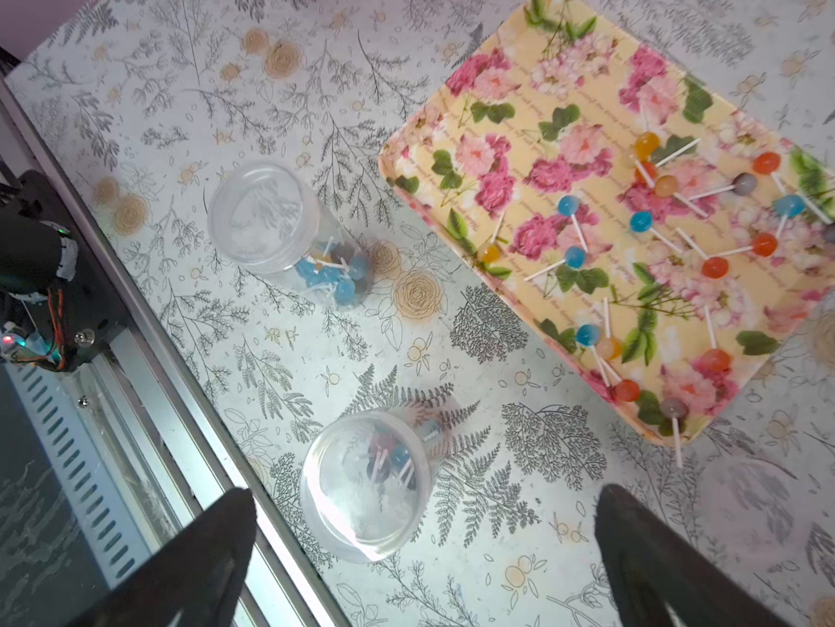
I need to know whether the jar at x=272, y=228 is less than 9 cm from the hand's fingertips.

nope

Must the jaws be moved left so they line up with the floral tray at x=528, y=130?

nope

Would the gripper still be short of the floral tray after advancing 60 cm in the direction it points?

nope

